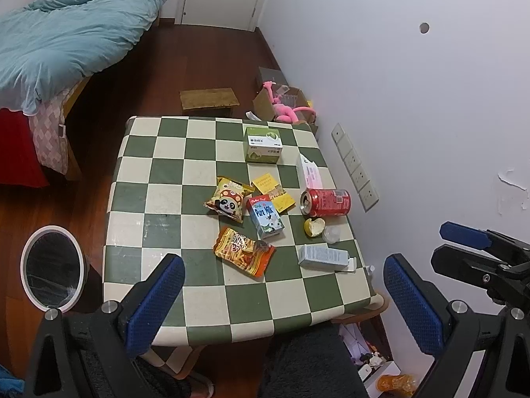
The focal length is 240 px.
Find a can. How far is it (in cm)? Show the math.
Position in the image: (317, 202)
Endpoints: (325, 189), (325, 216)
Span in the image = 216 - 189 = 27 px
Real span ~ 6.1 cm
Depth = focal length * real span / span in the image = 240 * 6.1 / 27 = 54.2 cm
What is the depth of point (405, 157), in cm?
77.2
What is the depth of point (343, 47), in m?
1.05
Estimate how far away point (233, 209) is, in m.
0.48
